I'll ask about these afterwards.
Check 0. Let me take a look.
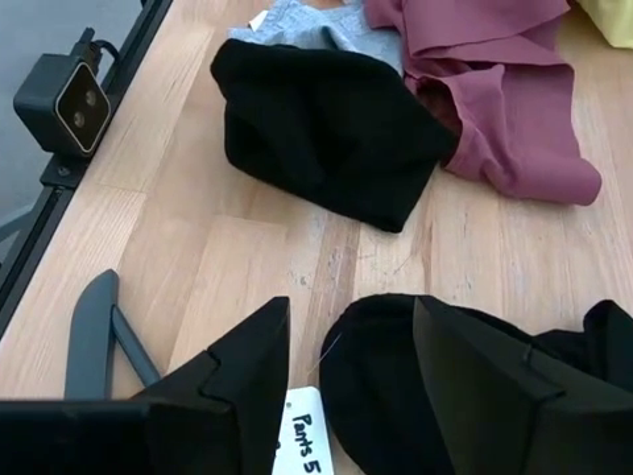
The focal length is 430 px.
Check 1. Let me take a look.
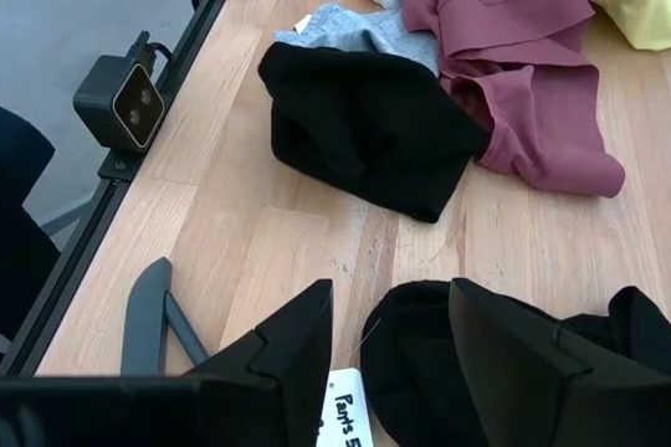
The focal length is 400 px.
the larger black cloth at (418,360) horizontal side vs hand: right
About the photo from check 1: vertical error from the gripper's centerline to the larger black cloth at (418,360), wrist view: down 80 mm
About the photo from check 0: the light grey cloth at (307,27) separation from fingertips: 242 mm
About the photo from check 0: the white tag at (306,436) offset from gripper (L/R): left 11 mm
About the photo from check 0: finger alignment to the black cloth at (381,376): right 25 mm, then down 77 mm
